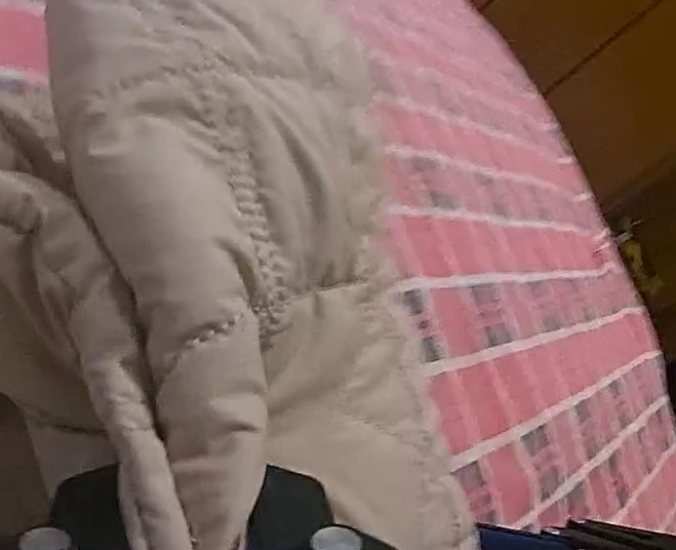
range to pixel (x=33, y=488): 128 mm
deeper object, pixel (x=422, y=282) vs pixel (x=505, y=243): pixel (x=505, y=243)
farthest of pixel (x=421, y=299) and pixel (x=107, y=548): pixel (x=421, y=299)
